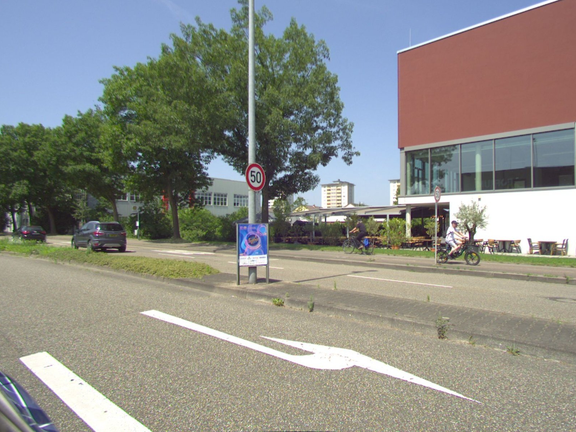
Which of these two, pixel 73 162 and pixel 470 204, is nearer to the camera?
pixel 470 204

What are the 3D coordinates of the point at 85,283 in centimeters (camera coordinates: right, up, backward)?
(-500, -162, -910)

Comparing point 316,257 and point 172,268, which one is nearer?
point 172,268

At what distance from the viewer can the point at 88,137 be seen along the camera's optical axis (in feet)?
125

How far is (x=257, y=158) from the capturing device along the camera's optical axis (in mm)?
26314

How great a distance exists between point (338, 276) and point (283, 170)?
47.9ft

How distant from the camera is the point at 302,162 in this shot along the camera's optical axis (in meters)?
23.1

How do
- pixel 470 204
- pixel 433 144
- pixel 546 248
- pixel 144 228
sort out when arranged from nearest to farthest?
pixel 546 248
pixel 470 204
pixel 433 144
pixel 144 228

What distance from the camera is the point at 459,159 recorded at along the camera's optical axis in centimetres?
2326

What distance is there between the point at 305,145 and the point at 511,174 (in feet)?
78.7

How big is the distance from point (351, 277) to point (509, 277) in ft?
17.2

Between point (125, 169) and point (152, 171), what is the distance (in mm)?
2227

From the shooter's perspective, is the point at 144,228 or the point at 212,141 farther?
the point at 144,228

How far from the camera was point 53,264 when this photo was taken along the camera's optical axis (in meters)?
13.5

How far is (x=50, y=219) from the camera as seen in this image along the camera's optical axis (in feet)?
189

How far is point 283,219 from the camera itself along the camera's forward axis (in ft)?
95.5

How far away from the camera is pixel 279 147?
974 inches

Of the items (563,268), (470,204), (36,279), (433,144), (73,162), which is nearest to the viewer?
(36,279)

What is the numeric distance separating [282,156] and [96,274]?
14243mm

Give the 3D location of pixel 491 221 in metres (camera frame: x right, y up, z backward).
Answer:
(12.70, -0.35, -21.88)

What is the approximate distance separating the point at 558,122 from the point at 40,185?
60.7 meters

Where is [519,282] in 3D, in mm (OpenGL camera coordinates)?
(6958, -1935, -10542)

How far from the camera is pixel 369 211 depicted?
95.1 ft
